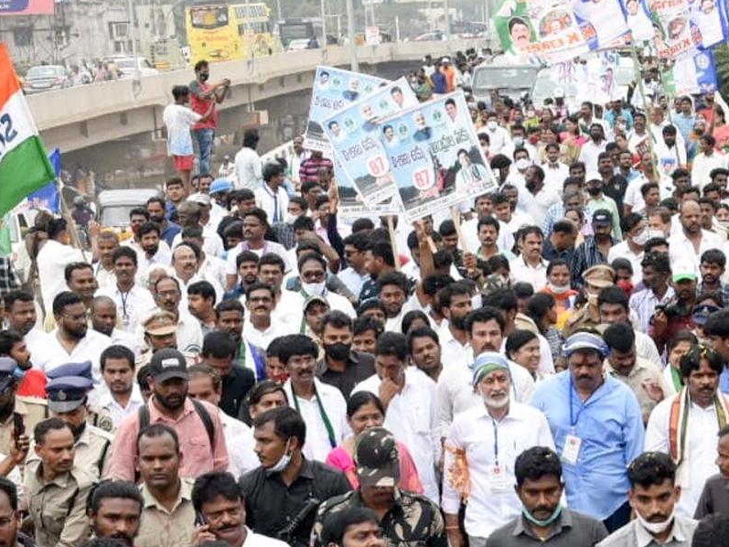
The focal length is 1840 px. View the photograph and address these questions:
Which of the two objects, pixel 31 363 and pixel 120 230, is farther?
pixel 120 230

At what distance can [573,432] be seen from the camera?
26.7 ft

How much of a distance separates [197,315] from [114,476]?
3381 mm

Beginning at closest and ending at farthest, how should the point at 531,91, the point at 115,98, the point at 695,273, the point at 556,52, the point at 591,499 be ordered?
the point at 591,499
the point at 695,273
the point at 556,52
the point at 531,91
the point at 115,98

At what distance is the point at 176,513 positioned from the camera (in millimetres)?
7220

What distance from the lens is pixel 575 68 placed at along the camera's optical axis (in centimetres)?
3126

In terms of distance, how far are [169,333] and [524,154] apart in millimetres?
10912

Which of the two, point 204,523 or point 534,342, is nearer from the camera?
point 204,523

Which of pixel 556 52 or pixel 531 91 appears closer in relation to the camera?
pixel 556 52

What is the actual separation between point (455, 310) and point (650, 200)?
684cm

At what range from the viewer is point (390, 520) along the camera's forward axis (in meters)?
6.72

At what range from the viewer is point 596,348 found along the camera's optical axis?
8.09 metres

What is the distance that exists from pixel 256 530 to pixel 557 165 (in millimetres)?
13273

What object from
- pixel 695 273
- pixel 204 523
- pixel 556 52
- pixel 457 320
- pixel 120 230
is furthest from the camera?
pixel 120 230

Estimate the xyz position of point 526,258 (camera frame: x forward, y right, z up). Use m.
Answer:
(12.51, 1.10, 0.10)

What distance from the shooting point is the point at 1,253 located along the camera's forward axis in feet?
52.6

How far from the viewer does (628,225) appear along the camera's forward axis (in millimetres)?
13666

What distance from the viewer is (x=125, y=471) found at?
7.76 metres

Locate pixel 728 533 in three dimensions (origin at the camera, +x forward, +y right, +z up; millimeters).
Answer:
(5771, 1139, -815)

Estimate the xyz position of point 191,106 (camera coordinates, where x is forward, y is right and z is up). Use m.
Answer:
(22.16, -2.08, 2.01)

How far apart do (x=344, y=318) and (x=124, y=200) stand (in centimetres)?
1652

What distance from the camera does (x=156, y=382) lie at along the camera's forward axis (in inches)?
316

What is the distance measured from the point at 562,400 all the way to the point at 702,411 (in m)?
0.67
